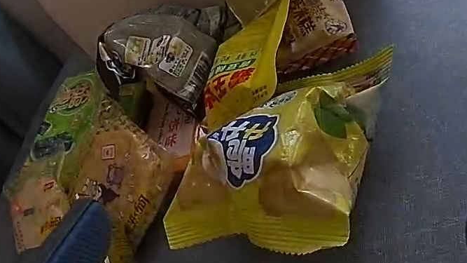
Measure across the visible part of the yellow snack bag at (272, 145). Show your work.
Physical size ≈ 6.8 cm
Opposite edges: (213, 131), (363, 167)
Apparent size = √((363 - 213)² + (167 - 131)²) = 154 px
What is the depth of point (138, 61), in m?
0.28
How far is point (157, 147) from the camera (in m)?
0.25
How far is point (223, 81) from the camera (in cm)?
23.5
